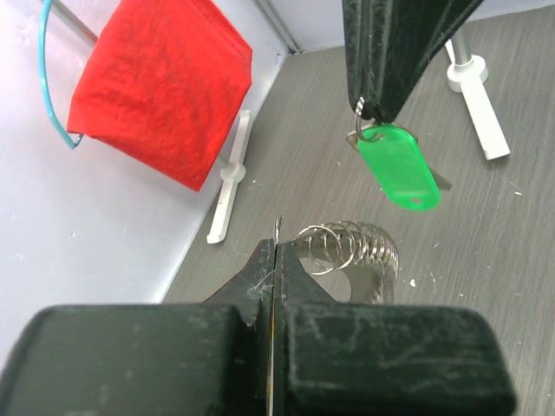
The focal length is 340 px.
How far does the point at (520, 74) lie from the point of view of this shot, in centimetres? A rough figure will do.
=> It's about 52 centimetres away.
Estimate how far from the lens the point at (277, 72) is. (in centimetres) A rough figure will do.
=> Depth: 92 centimetres.
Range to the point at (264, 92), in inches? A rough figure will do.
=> It's 36 inches away.
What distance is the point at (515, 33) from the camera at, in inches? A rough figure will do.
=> Its depth is about 22 inches.
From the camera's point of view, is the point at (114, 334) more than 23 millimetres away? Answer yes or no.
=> Yes.
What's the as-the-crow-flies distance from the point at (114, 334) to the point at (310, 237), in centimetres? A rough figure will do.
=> Straight line: 13 centimetres.
